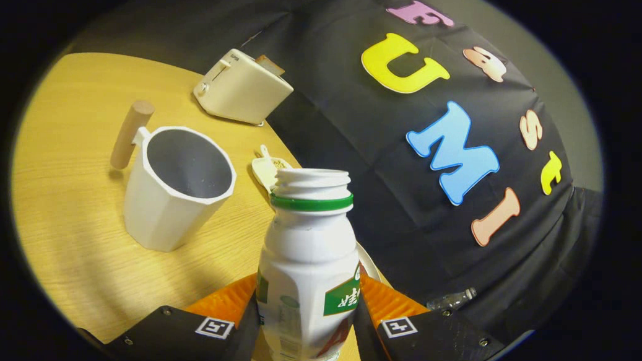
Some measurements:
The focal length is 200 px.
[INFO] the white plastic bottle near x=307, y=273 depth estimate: 79 millimeters
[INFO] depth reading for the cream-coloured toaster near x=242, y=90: 391 millimeters
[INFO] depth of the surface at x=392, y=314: 76 millimeters
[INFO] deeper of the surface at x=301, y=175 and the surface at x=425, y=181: The surface at x=425, y=181
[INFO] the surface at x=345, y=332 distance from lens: 91 millimeters
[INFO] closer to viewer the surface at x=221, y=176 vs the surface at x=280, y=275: The surface at x=280, y=275
